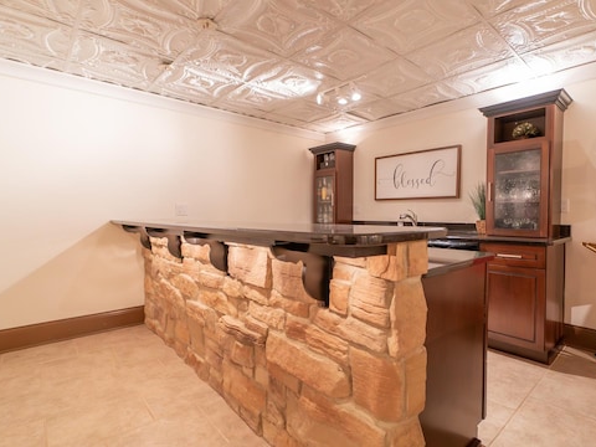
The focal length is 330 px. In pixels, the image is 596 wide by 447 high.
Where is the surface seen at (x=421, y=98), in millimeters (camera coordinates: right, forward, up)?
(1314, 3327, 1317)

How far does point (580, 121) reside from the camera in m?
2.55

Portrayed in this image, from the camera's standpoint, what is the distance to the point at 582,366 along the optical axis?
7.34 feet

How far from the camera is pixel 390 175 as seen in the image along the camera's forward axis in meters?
4.10

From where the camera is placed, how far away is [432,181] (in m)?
3.65

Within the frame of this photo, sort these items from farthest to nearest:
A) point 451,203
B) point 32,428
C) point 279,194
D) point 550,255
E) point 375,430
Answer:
point 279,194
point 451,203
point 550,255
point 32,428
point 375,430

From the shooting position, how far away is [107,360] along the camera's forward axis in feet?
8.52

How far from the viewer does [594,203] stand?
8.17ft

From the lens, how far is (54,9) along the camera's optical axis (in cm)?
210

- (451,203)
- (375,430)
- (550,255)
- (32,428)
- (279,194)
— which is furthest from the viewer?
(279,194)

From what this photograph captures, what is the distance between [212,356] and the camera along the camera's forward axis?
6.79ft

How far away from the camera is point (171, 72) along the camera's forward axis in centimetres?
294

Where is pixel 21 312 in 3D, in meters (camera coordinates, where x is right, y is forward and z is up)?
(-2.30, 2.96, -0.75)

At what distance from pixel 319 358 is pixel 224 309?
2.69ft

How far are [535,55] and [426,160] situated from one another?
150cm

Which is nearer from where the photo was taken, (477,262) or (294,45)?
(477,262)

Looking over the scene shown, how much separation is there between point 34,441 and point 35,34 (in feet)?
8.21

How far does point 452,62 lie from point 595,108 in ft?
4.12

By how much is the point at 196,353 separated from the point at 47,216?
1911 millimetres

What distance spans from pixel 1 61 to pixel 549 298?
4685 mm

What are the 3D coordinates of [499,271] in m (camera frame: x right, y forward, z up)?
(1.67, 2.54, -0.39)

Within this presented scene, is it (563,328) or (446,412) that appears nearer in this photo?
(446,412)

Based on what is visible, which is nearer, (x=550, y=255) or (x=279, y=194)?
(x=550, y=255)
